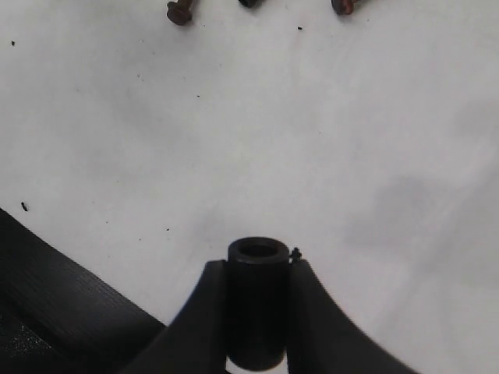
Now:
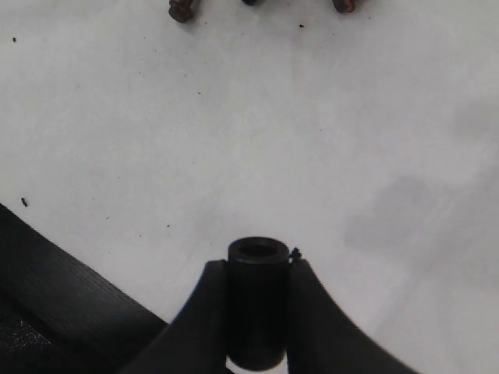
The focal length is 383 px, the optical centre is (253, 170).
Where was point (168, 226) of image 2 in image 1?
[167, 229]
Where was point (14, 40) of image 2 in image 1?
[13, 43]
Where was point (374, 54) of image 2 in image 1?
[373, 56]
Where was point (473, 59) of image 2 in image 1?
[472, 60]
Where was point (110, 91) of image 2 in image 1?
[109, 95]
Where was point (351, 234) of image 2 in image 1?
[351, 236]
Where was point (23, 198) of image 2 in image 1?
[22, 202]
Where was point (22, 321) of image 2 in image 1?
[23, 326]
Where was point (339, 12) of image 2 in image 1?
[338, 14]
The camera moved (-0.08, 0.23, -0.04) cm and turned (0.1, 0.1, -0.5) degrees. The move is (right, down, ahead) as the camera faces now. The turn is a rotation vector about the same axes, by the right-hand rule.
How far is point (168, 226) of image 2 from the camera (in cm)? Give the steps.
Match in image 1: (167, 229)
Lens distortion: small
With the camera's turn undone = (167, 229) rotated by (-0.1, -0.1, 0.5) degrees = (166, 229)
Parallax in y = 229 - 226 = 3 px, too small to triangulate
Depth by eye: about 30.2 cm
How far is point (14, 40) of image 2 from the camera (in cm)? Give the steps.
Match in image 1: (13, 43)
Lens distortion: small
With the camera's turn undone = (13, 43) rotated by (-0.1, -0.1, 0.5) degrees = (13, 42)
Parallax in y = 42 - 40 = 2 px, too small to triangulate
Depth by eye: about 32.8 cm
